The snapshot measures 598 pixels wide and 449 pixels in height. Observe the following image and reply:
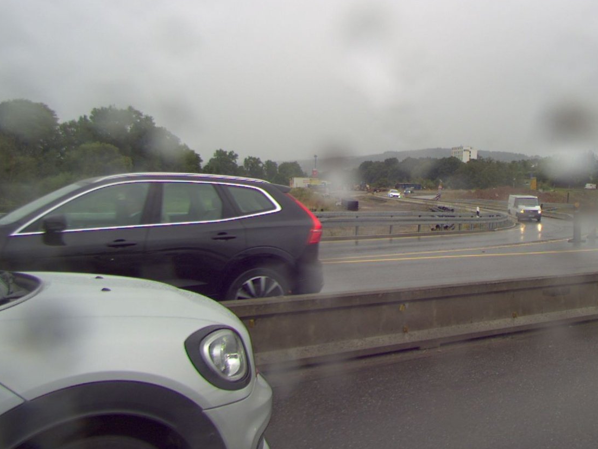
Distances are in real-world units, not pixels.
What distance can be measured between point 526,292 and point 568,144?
1867 cm

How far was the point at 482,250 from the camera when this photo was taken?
560 inches

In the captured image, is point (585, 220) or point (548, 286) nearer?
point (548, 286)

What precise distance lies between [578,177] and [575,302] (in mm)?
17968

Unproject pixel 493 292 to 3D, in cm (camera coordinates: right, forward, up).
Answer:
(217, 561, -72)

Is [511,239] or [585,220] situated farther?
[585,220]

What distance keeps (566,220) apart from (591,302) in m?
17.7

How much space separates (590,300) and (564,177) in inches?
703

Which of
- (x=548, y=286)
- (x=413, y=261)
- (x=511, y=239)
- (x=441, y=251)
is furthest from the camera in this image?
(x=511, y=239)

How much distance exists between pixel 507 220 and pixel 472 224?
8102mm

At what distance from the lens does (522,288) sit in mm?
5845

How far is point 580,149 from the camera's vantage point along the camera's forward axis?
70.2 ft

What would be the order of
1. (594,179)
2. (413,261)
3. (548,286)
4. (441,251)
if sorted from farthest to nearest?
(594,179), (441,251), (413,261), (548,286)

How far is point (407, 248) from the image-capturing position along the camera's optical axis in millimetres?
14356

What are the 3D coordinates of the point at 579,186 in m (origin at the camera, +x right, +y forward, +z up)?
(12.30, 21.56, 1.54)

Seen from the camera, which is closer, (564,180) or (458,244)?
(458,244)

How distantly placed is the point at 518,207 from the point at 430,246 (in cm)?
3130

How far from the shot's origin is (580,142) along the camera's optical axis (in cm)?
2135

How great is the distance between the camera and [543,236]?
2231 cm

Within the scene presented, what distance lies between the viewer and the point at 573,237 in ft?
62.4

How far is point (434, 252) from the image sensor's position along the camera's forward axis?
13.4 m

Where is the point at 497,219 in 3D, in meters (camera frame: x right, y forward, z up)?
(13.28, 33.43, 0.28)

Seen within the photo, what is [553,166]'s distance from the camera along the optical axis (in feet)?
72.2
